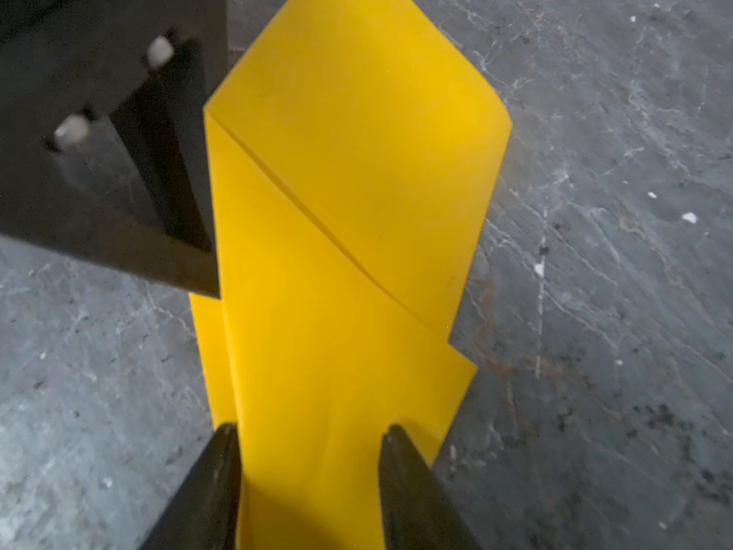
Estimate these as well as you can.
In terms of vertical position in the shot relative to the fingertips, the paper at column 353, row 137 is further up.
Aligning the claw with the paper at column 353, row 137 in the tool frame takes 1.4cm to the right and 5.3cm up.
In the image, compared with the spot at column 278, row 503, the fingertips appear higher.
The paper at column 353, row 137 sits 7.8cm from the gripper's fingertips.
